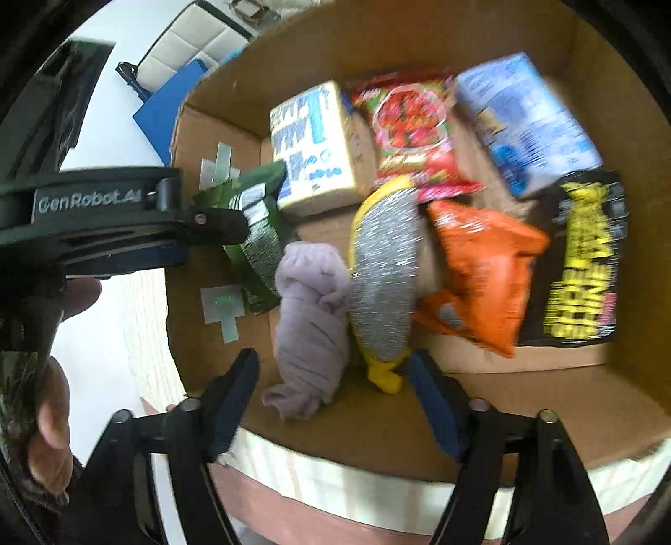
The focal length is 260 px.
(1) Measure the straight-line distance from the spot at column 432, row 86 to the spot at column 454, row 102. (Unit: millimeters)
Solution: 23 millimetres
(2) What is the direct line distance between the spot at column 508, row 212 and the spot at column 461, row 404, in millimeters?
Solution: Looks like 158 millimetres.
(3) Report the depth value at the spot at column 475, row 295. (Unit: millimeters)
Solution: The depth is 145 millimetres.
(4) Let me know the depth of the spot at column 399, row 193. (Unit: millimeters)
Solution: About 161 millimetres from the camera.
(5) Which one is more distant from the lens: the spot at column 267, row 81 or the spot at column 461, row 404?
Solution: The spot at column 267, row 81, it's more distant.
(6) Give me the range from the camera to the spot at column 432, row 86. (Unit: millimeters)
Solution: Its depth is about 162 millimetres.
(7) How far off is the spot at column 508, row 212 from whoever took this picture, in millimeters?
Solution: Close to 160 millimetres.
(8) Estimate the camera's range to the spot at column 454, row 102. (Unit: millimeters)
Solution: Looks like 165 millimetres.
